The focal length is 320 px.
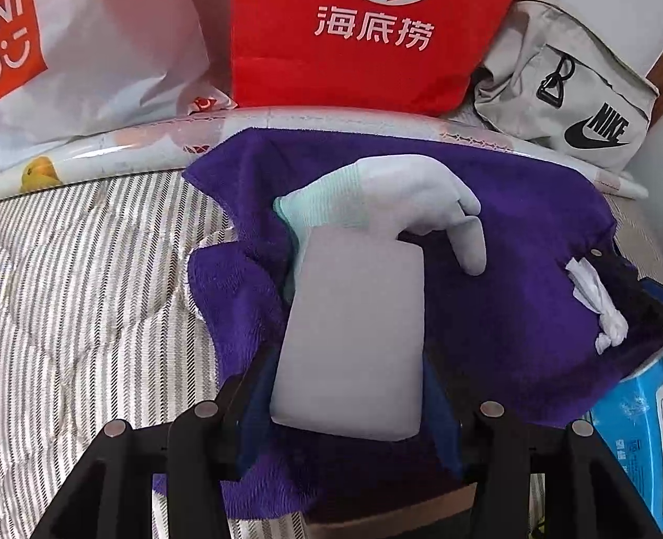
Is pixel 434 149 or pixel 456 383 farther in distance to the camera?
pixel 434 149

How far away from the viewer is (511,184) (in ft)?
0.811

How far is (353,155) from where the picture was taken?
0.689 feet

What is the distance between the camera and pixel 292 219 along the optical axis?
174 millimetres

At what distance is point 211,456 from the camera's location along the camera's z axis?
0.063 metres

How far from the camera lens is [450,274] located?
201mm

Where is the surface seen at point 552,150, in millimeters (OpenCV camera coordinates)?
(240, -130, 272)

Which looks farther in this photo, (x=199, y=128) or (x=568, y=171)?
(x=568, y=171)

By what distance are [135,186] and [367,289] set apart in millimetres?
192

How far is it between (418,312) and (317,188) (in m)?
0.089

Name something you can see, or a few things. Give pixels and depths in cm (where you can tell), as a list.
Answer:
- striped bed (65, 295)
- white roll (90, 153): 17.2 cm
- white bag (74, 33)
- grey bag (561, 85): 23.1 cm
- blue pack (639, 431)
- purple towel (509, 268): 21.6 cm

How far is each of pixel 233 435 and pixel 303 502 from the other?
2.34 inches

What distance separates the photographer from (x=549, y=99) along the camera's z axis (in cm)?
24.3

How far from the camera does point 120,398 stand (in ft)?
0.453

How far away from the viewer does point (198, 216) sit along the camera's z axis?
0.651 feet

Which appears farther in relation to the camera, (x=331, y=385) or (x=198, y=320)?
(x=198, y=320)

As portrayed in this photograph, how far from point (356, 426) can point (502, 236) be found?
0.202m

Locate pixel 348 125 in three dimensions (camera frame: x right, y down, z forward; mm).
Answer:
(11, -102, 211)
